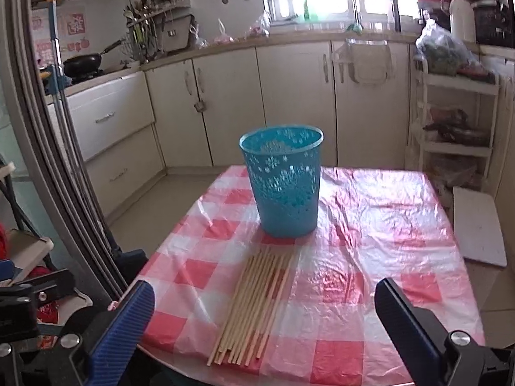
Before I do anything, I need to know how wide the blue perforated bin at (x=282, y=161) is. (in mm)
about 105 millimeters
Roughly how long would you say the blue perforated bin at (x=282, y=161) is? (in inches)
about 7.6 inches
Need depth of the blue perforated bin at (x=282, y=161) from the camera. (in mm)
about 363 millimeters
